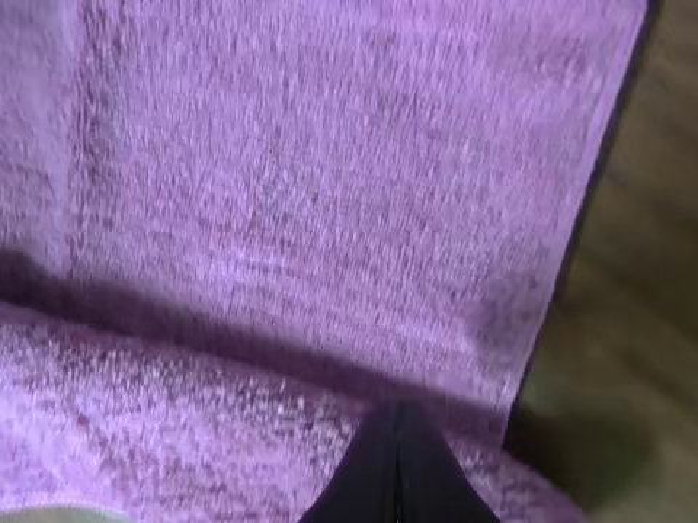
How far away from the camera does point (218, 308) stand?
142mm

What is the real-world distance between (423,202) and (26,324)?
0.415 feet

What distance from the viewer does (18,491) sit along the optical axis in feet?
0.599

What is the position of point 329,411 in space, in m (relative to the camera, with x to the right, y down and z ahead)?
(-0.005, 0.039, 0.124)

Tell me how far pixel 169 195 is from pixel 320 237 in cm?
4.8

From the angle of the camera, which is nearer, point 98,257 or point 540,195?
point 540,195

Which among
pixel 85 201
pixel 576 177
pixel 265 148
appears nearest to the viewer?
pixel 576 177

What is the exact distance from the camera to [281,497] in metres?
0.136

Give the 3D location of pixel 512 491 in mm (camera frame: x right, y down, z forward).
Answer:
(40, 57, 113)

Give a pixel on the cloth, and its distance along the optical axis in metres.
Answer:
(310,204), 0.127 metres

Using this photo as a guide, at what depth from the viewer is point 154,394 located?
0.457ft

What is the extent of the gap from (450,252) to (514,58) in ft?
0.156

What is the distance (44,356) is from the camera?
0.150 m

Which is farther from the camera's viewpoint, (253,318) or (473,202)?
(253,318)

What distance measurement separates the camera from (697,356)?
105mm

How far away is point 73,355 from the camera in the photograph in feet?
0.480

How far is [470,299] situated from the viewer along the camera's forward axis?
118mm

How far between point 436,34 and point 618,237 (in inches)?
2.55
